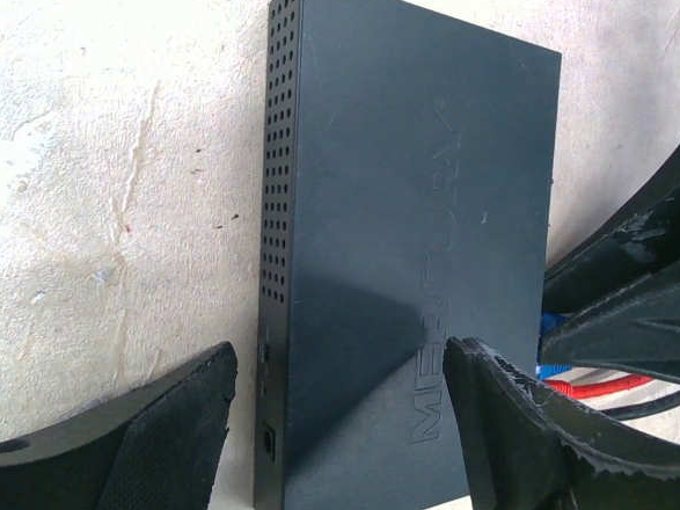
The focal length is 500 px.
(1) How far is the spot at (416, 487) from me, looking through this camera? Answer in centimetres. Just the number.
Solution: 15.9
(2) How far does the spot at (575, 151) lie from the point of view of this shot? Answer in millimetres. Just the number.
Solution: 216
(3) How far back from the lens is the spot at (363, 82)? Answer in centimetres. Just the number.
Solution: 13.7
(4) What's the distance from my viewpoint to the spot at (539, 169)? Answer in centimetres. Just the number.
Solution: 17.1
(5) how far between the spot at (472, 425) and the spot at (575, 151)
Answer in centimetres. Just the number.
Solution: 15.1
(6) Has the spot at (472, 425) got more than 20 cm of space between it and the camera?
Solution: Nope
